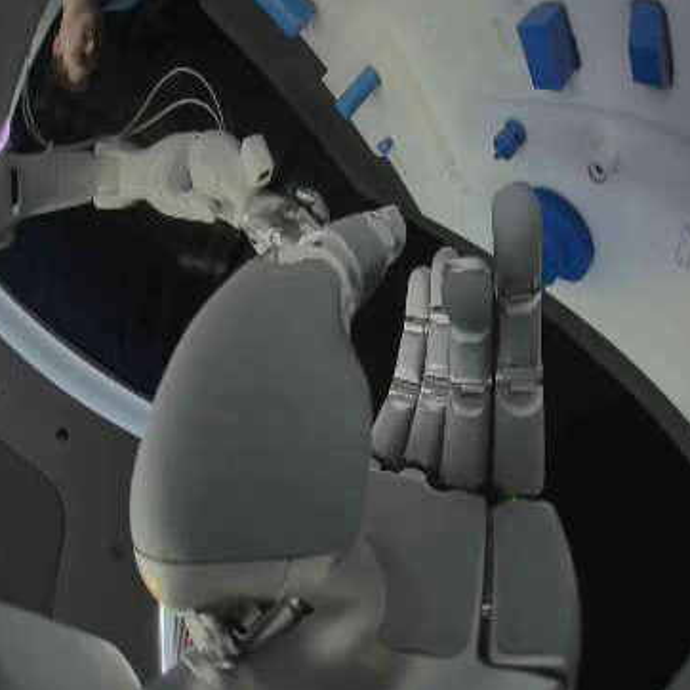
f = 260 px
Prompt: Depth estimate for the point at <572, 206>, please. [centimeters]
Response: Around 10.5cm.

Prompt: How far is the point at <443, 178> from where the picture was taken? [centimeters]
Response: Around 22.4cm.

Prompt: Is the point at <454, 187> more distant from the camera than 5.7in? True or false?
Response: True.

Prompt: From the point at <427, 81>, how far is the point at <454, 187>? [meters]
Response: Around 0.103m.

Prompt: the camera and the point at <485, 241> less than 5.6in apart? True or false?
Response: False.

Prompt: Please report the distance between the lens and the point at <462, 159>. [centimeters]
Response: Around 17.2cm.

